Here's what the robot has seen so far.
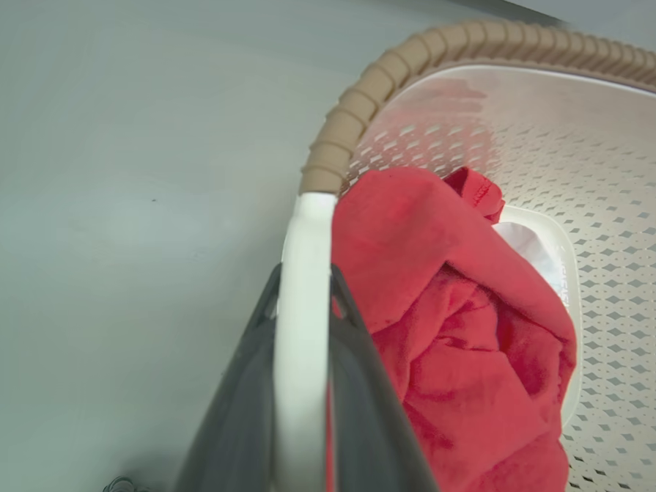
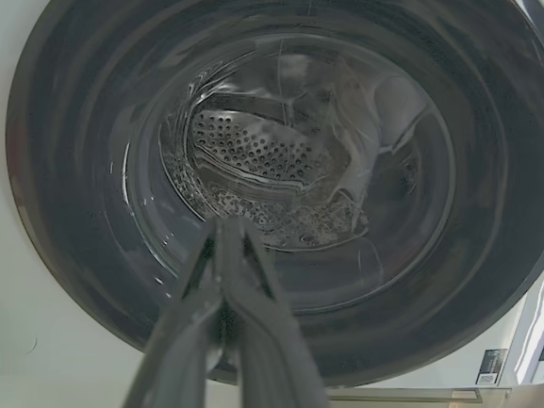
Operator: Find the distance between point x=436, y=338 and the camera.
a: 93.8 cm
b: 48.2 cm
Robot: b
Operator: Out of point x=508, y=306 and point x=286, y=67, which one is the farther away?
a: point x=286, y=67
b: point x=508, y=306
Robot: b
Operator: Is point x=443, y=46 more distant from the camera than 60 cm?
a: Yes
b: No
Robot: b
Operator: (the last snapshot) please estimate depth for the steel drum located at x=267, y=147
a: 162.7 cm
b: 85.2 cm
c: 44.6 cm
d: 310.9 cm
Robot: c
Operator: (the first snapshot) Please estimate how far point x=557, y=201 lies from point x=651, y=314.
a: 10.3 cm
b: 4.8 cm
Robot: a
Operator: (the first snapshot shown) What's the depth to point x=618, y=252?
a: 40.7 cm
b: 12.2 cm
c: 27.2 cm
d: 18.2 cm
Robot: c
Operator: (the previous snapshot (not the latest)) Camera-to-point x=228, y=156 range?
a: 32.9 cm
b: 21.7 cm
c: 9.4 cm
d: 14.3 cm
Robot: a
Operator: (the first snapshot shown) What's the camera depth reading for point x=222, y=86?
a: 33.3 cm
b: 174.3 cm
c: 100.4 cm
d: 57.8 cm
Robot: a
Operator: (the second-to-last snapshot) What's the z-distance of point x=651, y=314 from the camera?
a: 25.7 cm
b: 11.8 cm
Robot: a
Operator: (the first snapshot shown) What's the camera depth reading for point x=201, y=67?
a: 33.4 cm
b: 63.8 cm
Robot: a
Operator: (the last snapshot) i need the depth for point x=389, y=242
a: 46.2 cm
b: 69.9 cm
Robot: a
